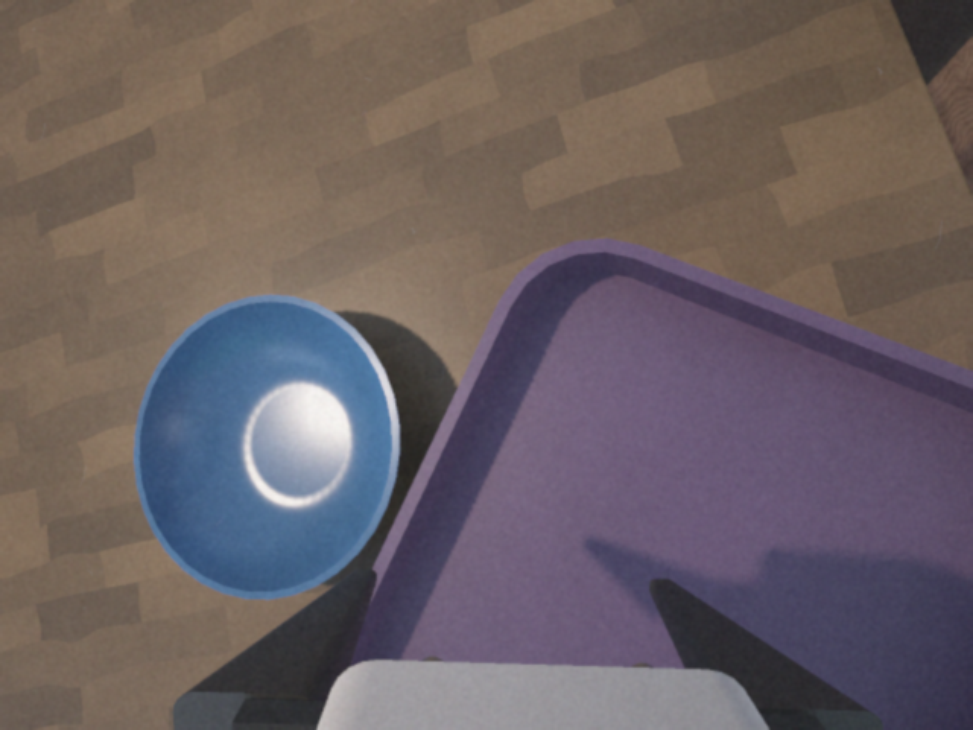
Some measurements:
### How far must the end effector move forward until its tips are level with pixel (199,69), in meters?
0.187 meters

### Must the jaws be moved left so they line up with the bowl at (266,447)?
Yes

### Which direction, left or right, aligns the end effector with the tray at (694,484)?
Right

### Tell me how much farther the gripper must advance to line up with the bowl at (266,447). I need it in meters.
0.115 meters

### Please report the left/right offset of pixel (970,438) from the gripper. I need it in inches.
Right: 6.6 inches

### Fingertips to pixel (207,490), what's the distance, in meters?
0.175 meters

